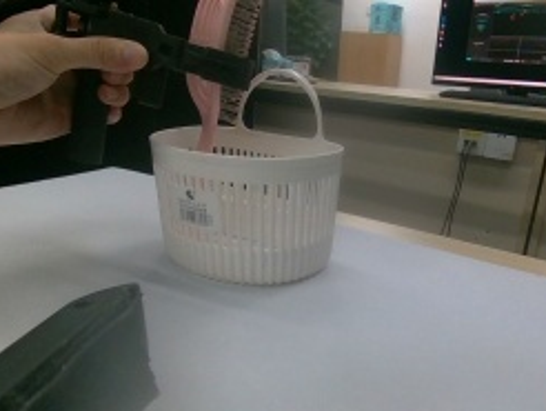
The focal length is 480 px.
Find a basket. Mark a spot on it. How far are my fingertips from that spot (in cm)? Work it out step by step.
Where the fingertips would meet: at (376, 294), depth ≈ 11.2 cm
Basket: at (247, 194), depth ≈ 34.2 cm
Forward = object depth − fingertip depth = 34.2 − 11.2 = 23.0 cm
Right of the fingertips ≈ -7.3 cm
Down from the fingertips ≈ -5.7 cm
Straight-line distance = √(forward² + right² + down²) = √(23.0² + (-7.3)² + (-5.7)²) = 24.8 cm
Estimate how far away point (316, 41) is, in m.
2.18
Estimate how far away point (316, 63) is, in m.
2.22
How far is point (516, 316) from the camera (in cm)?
35.4
